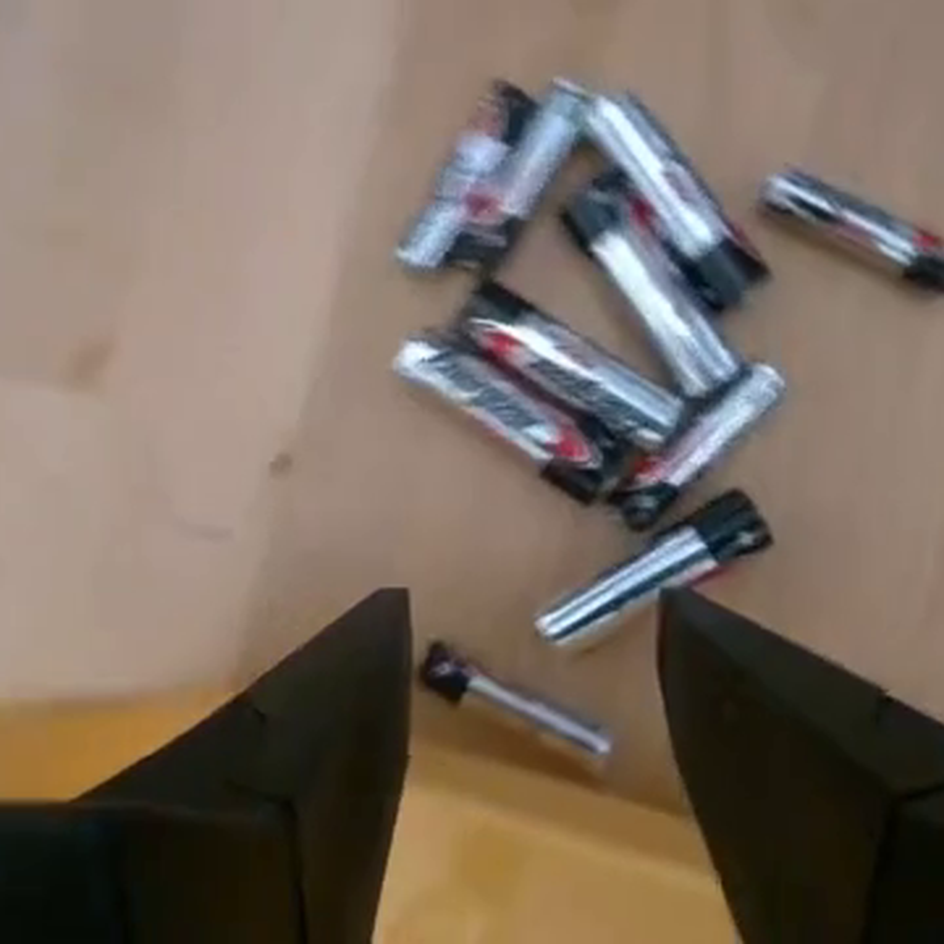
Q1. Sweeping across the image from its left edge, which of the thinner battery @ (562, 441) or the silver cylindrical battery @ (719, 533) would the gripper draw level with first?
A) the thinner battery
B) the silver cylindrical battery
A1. A

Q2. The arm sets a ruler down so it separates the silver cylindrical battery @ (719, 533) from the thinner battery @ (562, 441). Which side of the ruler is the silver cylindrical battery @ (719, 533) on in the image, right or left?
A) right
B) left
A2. A

